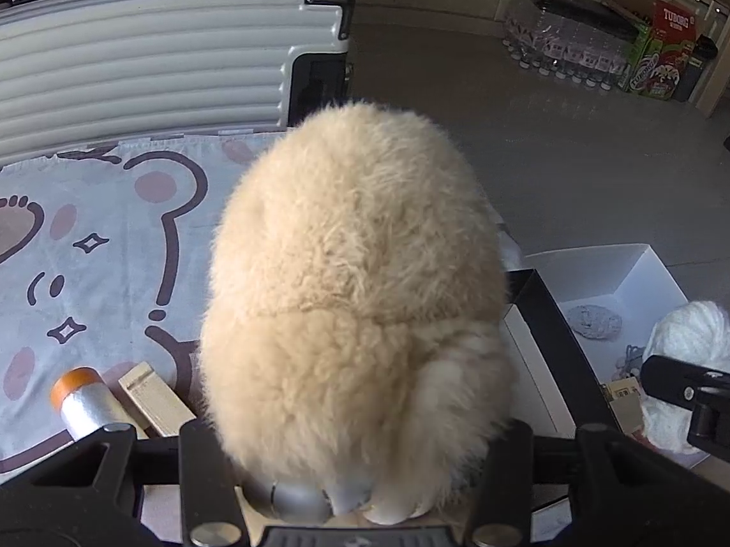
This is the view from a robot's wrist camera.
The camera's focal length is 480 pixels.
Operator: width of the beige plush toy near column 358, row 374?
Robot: 6.7 cm
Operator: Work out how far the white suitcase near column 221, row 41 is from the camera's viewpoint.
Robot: 45.5 cm
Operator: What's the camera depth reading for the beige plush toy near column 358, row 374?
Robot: 8.6 cm
